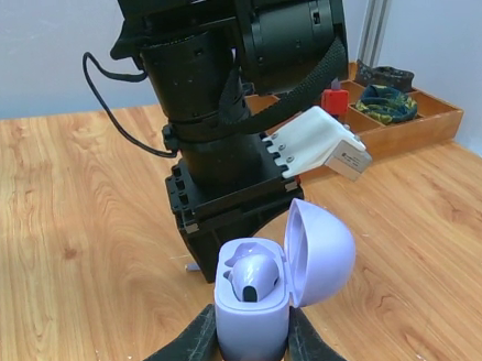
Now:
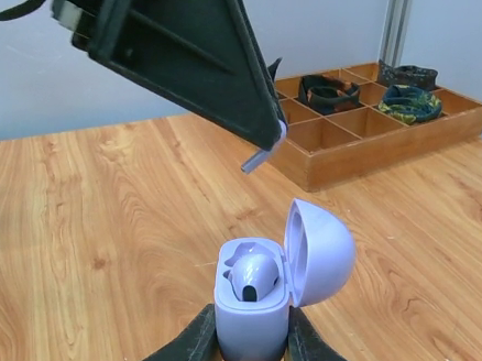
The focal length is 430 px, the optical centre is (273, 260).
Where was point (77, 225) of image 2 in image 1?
[47, 213]
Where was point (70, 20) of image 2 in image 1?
moved
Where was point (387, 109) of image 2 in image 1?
[365, 108]
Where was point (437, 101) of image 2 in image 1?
[413, 103]
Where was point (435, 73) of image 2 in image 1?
[411, 75]
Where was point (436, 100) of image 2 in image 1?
[412, 102]
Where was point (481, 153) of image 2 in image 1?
[454, 156]
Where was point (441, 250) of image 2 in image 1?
[414, 249]
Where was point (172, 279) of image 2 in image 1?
[146, 270]
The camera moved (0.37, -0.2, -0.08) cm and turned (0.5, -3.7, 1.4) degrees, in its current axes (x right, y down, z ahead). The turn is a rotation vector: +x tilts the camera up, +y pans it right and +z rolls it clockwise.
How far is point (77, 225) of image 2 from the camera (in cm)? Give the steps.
In image 1: (47, 213)
Lens distortion: small
Without the rotation = (47, 213) rotated by (-0.5, 3.7, -1.4) degrees = (81, 223)
Disparity in x = 81 − 77 = 4 px, too small to triangulate
Depth ≈ 46.8 cm
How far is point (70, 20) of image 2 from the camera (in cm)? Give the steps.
In image 1: it moved, so can't triangulate
Depth ≈ 16.3 cm
